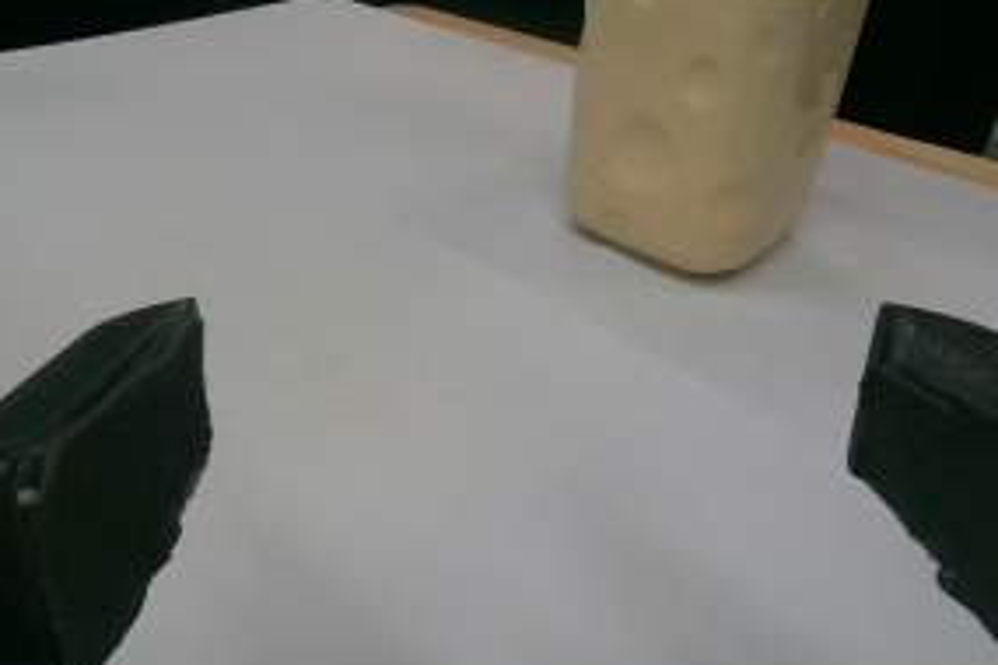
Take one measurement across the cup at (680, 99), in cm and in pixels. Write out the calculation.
True size ≈ 9.6 cm
Edges: (577, 79), (828, 129)
Size in pixels = √((828 - 577)² + (129 - 79)²) = 256 px
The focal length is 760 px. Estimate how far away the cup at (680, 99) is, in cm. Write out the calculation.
Depth = focal length × true size / size in pixels = 760 × 9.6 / 256 = 28.5 cm
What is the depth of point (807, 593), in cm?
18.1
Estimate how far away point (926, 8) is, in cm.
148.2
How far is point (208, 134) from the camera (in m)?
0.415
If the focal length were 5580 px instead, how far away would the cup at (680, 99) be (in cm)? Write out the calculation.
Depth = focal length × true size / size in pixels = 5580 × 9.6 / 256 = 209.2 cm
